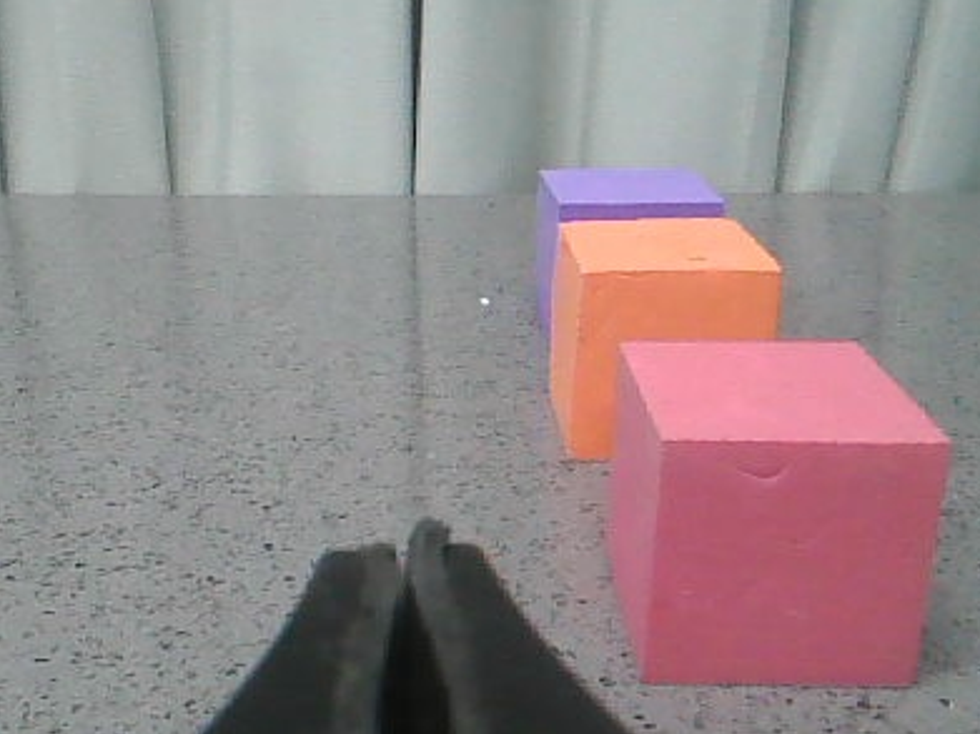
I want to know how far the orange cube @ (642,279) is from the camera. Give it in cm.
about 36.0 centimeters
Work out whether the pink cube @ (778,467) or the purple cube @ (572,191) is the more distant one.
the purple cube
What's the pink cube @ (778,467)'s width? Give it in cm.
about 7.7 centimeters
